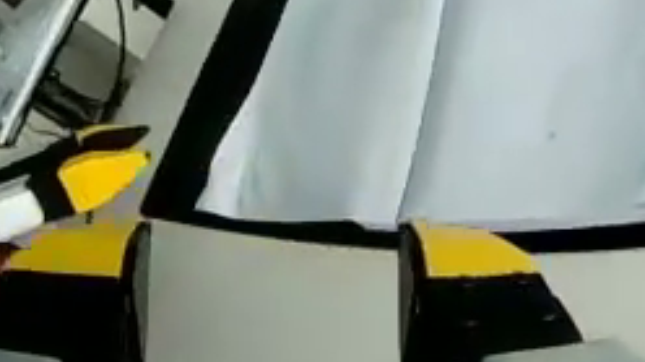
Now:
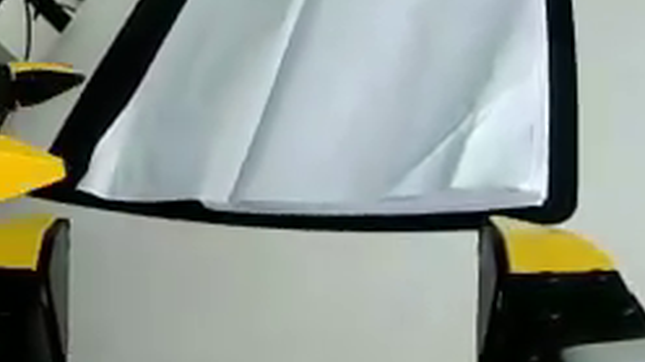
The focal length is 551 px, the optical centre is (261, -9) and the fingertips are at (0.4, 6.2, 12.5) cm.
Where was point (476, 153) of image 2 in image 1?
out of view
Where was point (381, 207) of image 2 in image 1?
[626, 215]
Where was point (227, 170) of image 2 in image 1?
[390, 175]
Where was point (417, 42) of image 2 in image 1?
out of view
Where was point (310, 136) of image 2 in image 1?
[503, 119]
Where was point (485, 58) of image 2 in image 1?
out of view
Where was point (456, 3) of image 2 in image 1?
out of view
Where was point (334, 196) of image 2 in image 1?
[554, 204]
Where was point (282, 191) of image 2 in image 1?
[475, 201]
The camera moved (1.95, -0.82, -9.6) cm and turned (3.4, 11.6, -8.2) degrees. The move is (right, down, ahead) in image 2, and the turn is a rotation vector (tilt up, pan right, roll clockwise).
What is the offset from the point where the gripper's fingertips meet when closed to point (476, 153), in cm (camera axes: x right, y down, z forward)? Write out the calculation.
In image 1: out of view, so can't triangulate
Depth ≈ 23.9 cm
Right of the camera ≈ 10.2 cm
Down from the camera ≈ 7.7 cm
Offset = (right, down, depth) - fingertips = (10.2, 7.7, 23.9) - (0.4, 6.2, 12.5) = (9.8, 1.5, 11.4) cm
If I closed now, would that point be between the fingertips? no
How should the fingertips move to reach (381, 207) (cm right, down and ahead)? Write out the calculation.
In image 1: (626, 215)
Lens distortion: too large to triangulate
Depth ≈ 25.9 cm
Right of the camera ≈ 6.0 cm
Down from the camera ≈ 10.9 cm
Offset = (right, down, depth) - fingertips = (6.0, 10.9, 25.9) - (0.4, 6.2, 12.5) = (5.6, 4.7, 13.4) cm
If I closed now, would that point be between the fingertips? no
